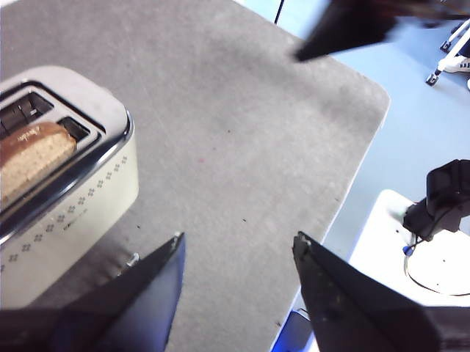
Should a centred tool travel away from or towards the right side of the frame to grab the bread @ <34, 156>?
away from
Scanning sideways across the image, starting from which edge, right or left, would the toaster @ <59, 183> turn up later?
right
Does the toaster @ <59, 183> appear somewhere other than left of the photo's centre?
no
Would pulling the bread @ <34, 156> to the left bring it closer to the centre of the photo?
no
